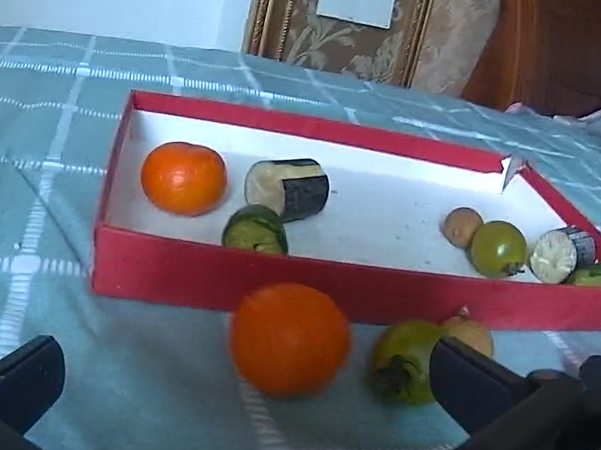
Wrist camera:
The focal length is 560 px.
1. What's the orange at [290, 334]'s width? Roughly is fine.
0.04 meters.
2. depth check: the green fruit at [496, 247] vs the orange at [290, 334], which is farther
The green fruit.
3. Find the distance between the red box and the camera. Roughly is fine.
0.40 meters.
